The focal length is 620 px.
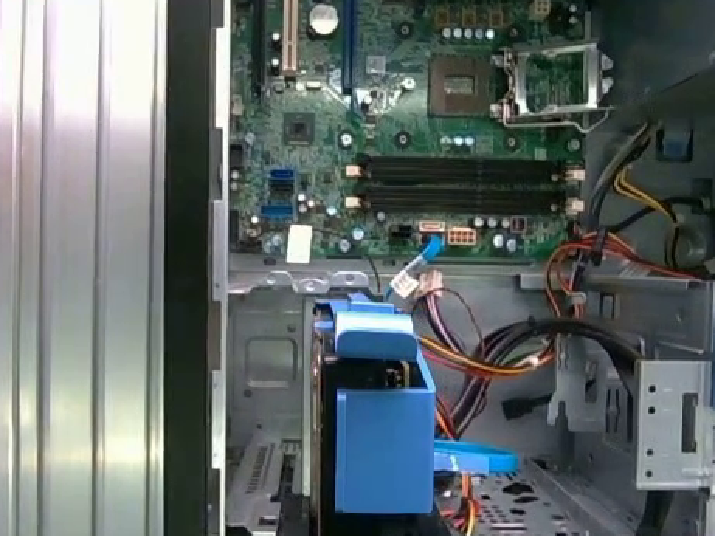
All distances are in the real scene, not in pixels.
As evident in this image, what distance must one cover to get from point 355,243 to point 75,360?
220 millimetres

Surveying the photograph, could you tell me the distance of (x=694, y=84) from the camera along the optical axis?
339 mm

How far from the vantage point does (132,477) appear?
43.4 centimetres

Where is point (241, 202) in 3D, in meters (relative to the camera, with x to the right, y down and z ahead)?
(-0.080, -0.045, 0.418)

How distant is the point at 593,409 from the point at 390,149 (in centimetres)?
21.6

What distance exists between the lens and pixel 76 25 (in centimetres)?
43.1

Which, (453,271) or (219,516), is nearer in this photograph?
(219,516)

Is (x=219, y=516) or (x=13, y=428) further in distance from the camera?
(x=13, y=428)

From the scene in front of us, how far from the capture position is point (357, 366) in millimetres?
127

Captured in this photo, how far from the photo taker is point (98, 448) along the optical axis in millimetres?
433

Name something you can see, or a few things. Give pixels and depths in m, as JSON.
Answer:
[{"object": "bay floor", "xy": [523, 508], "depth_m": 0.365}]

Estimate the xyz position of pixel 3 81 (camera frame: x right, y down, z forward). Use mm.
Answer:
(-255, -135, 428)

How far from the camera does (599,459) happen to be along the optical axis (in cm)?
40.4

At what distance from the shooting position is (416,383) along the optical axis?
5.08 inches

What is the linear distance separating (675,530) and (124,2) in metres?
0.472

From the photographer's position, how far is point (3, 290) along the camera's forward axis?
1.401 ft

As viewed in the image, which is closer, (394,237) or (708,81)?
(708,81)

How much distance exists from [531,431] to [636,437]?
0.534 feet
